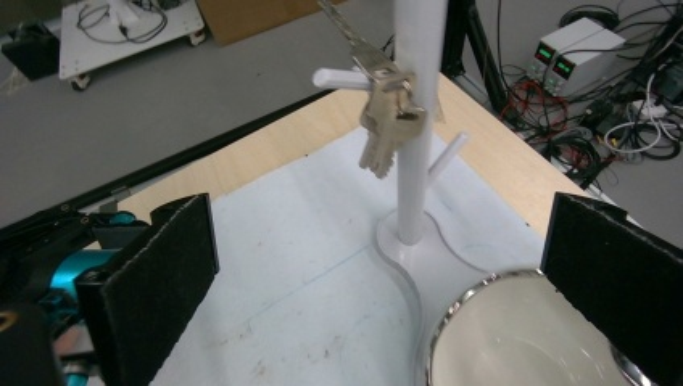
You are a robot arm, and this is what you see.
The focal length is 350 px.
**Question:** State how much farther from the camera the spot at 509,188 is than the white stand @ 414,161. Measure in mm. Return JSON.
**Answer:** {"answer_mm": 141}

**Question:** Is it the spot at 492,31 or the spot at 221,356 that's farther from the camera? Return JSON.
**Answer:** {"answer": "spot at 492,31"}

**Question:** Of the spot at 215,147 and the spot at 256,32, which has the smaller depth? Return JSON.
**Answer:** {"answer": "spot at 215,147"}

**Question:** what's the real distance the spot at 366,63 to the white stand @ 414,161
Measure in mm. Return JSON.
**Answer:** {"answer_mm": 80}

